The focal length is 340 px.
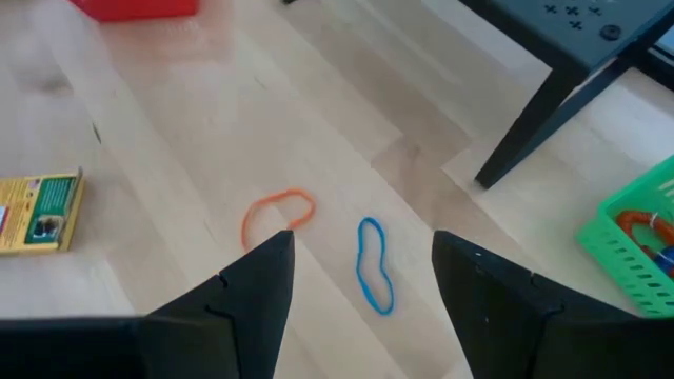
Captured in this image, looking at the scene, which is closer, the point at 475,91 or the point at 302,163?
the point at 302,163

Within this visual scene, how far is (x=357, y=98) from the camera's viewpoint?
35.4 cm

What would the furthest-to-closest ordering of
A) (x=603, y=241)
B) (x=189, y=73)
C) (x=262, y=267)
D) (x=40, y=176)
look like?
(x=189, y=73)
(x=40, y=176)
(x=603, y=241)
(x=262, y=267)

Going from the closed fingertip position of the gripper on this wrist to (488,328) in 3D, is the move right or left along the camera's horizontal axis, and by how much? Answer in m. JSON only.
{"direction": "right", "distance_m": 0.024}

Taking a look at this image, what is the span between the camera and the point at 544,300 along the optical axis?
2.51 inches

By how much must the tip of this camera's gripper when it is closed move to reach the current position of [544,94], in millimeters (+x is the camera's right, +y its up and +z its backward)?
(112, 73, -89)

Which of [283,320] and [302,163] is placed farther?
[302,163]

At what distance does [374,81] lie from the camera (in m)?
0.361

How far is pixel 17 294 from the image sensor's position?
285 millimetres

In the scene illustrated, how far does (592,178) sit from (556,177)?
0.105 ft

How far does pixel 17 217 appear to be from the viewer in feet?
0.986

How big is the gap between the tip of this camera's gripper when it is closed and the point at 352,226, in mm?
191

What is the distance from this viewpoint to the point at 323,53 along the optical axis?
37.9 centimetres

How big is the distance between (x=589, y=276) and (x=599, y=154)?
0.394 feet

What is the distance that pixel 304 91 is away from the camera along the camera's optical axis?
359 millimetres

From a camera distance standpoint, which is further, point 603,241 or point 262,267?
point 603,241

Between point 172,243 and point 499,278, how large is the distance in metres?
0.289

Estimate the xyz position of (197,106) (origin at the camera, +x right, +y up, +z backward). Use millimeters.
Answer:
(-144, 85, -356)

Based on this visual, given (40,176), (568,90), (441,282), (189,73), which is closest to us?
(441,282)

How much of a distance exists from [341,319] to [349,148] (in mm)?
154

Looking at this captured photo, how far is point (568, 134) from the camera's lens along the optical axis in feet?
1.080

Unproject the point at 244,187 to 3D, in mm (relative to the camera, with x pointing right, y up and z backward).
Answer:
(-84, 0, -318)

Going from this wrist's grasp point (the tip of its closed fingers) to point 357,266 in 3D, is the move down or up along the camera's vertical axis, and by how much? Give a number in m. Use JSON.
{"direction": "down", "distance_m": 0.047}

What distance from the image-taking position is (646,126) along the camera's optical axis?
0.330 metres

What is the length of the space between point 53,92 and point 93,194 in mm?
145

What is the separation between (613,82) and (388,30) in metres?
0.242

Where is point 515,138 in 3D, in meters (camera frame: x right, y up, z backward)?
(0.127, 0.035, -0.239)
